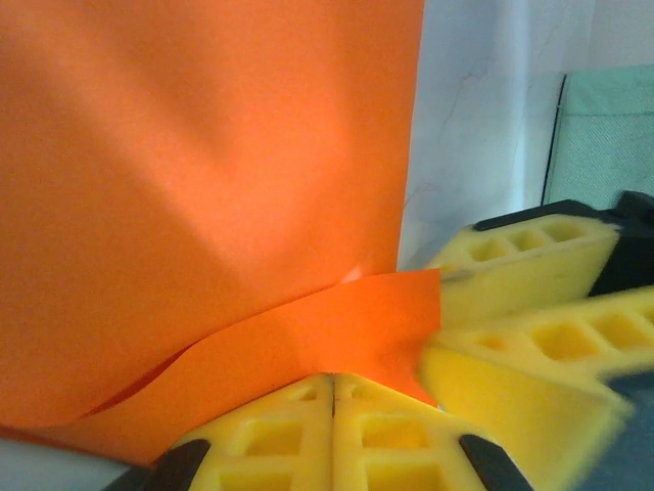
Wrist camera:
Query: the depth at the spot at (260, 427)? Report lengths in mm. Number only.
Result: 72
Query: Give the depth of the spot at (227, 370) relative to the camera. Report lengths in mm. Number only.
Result: 71
Query: Using depth, how far is the spot at (601, 70) from the spot at (227, 370)? Report lengths in mm. Number only.
Result: 387
Query: How far off is the spot at (516, 131) from the spot at (260, 427)? Report lengths in mm. Number only.
Result: 220
Query: Calculate the distance from the spot at (467, 254) to the spot at (248, 31). Report lengths in mm. Number only.
Result: 86
